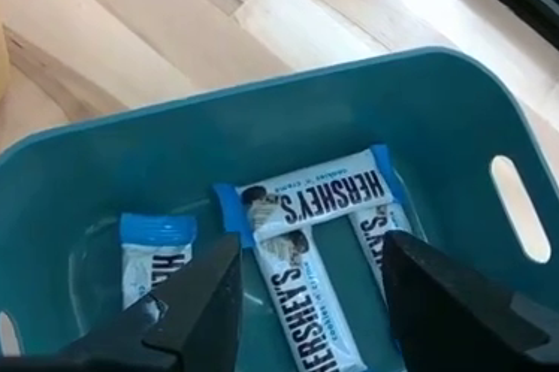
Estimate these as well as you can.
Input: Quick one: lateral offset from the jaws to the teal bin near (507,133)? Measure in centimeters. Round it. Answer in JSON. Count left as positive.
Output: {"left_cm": -8}
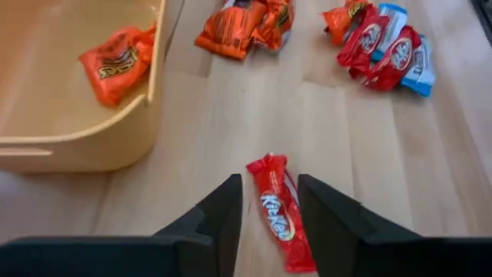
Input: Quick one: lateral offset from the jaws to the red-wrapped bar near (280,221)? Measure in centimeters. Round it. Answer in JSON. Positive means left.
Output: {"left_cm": -1}
